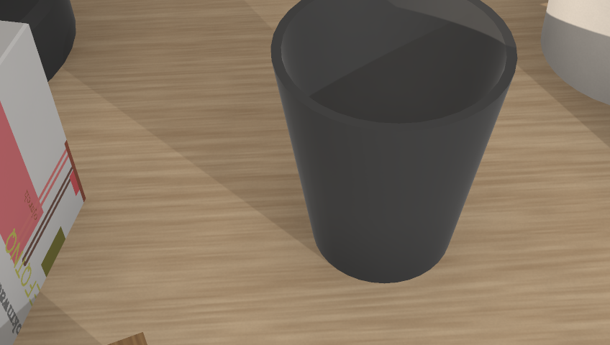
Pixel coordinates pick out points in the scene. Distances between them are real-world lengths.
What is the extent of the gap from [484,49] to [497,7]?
14.4 cm

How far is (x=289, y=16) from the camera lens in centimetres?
25.5

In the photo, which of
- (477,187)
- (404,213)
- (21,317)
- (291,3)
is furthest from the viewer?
(291,3)

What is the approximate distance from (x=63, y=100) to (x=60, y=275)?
0.303ft

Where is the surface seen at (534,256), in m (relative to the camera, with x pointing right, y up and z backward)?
(0.080, -0.029, -0.294)

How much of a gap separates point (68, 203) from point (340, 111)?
0.337ft

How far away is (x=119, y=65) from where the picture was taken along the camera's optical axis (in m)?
0.372

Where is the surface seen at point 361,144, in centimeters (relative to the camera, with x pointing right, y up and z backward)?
(1.5, 0.7, -22.8)

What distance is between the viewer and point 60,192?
0.967 ft

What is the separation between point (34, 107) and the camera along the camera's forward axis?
0.882ft

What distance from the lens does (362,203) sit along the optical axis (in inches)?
9.88

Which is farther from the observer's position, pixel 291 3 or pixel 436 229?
pixel 291 3

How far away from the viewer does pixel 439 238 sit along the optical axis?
0.276 meters

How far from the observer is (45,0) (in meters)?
0.349

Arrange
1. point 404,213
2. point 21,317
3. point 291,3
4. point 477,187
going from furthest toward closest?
1. point 291,3
2. point 477,187
3. point 21,317
4. point 404,213

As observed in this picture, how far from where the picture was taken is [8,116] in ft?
0.830

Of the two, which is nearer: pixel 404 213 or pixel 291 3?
pixel 404 213

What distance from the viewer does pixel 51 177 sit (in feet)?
0.941

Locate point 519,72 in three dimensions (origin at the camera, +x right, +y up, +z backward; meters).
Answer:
(0.092, 0.043, -0.361)

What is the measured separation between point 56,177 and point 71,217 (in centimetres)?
2.2

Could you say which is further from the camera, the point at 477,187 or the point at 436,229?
the point at 477,187

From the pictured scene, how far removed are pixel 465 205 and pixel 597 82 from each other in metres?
0.083

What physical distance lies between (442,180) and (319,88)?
0.193 ft
